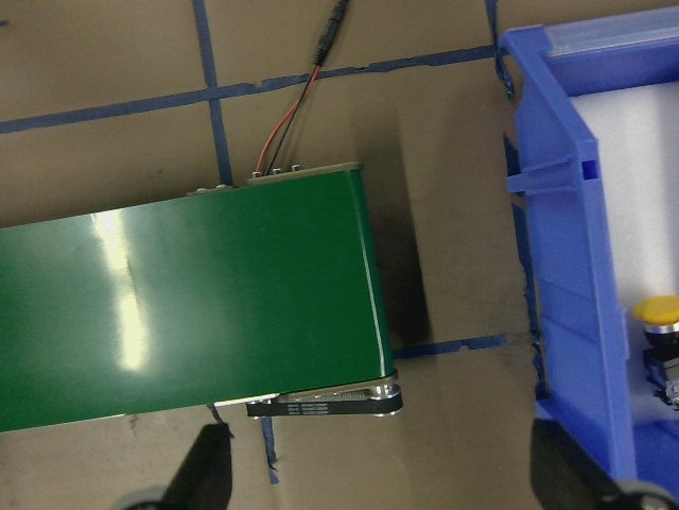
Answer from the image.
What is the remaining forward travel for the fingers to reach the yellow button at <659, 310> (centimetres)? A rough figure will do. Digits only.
21
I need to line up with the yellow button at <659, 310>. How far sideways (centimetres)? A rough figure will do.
right by 23
